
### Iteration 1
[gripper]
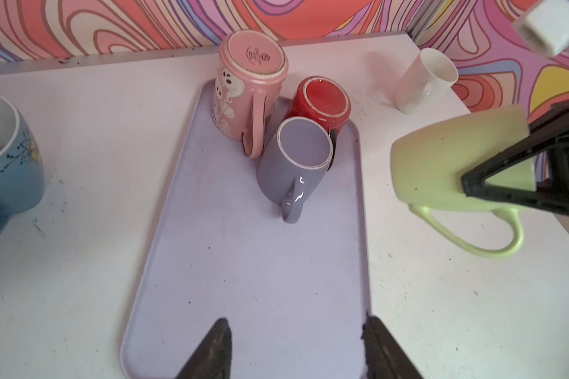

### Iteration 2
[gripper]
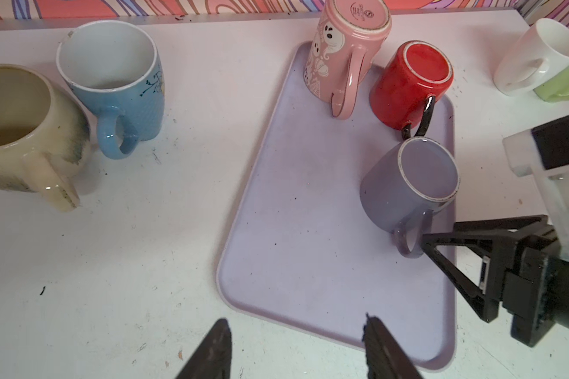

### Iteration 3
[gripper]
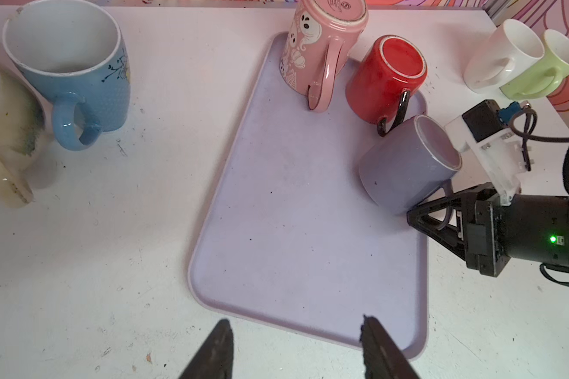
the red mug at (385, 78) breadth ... 8.0 cm

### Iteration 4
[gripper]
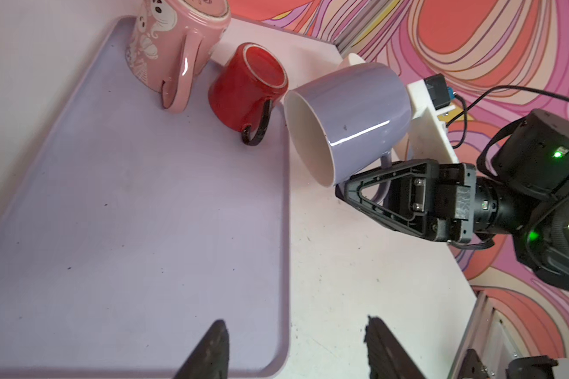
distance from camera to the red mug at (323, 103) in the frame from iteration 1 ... 39.9 cm
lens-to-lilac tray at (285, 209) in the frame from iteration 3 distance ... 34.3 cm
